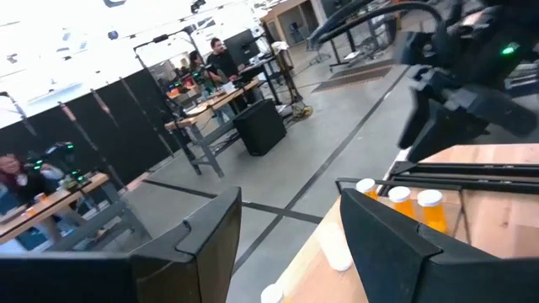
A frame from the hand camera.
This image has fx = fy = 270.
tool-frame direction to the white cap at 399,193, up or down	down
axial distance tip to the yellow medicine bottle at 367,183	11 inches
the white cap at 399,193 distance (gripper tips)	12 inches
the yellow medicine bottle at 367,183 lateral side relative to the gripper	right
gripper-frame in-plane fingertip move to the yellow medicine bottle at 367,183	5 inches right, 5 inches down
